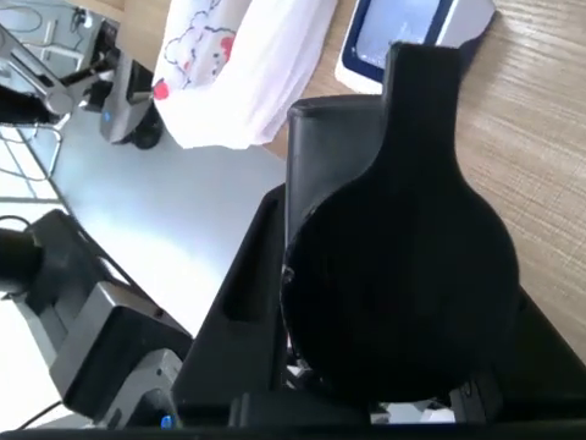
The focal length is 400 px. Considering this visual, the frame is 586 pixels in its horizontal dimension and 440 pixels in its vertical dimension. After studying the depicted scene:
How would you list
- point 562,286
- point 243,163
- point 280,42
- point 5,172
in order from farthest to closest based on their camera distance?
point 5,172 > point 243,163 > point 280,42 > point 562,286

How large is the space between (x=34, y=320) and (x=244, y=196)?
42.35 inches

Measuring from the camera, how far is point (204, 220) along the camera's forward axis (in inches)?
67.16

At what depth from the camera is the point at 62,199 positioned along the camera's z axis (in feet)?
8.841

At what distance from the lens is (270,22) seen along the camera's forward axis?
0.386m

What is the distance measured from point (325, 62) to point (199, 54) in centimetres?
16.6

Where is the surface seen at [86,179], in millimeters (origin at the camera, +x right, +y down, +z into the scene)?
(-1246, -248, 2493)

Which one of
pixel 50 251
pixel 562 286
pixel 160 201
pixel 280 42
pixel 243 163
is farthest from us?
pixel 160 201

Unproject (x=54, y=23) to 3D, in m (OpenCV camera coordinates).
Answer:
(-1.522, -1.257, 2.638)

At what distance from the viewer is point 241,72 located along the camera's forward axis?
409 millimetres

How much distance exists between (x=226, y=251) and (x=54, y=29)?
2120 mm

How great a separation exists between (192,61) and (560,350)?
50.6 cm

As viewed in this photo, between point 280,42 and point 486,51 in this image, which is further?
point 280,42

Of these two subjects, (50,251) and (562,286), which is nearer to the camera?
(562,286)

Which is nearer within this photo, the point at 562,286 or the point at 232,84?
the point at 562,286

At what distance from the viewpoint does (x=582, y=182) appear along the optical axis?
27.1 centimetres

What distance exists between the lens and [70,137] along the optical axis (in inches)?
106.42

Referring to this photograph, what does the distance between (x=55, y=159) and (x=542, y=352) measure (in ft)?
10.435

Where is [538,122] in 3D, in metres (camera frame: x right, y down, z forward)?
(0.188, -0.074, 0.291)

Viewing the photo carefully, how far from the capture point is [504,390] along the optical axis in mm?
68

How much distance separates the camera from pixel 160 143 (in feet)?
6.439

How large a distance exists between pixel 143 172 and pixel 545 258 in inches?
79.52

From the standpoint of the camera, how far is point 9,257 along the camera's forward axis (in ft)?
1.620
